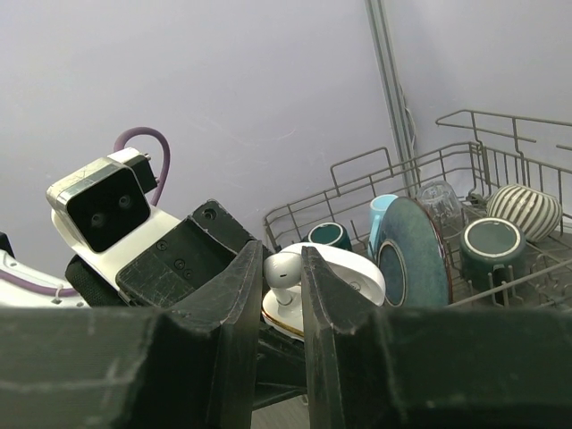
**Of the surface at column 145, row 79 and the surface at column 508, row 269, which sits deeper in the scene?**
the surface at column 145, row 79

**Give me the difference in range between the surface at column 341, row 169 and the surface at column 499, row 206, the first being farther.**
around 283 mm

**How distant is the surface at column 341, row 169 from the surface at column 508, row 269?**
around 468 mm

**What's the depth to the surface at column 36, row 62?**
around 555 mm

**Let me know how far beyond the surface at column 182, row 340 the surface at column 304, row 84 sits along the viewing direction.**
around 718 mm

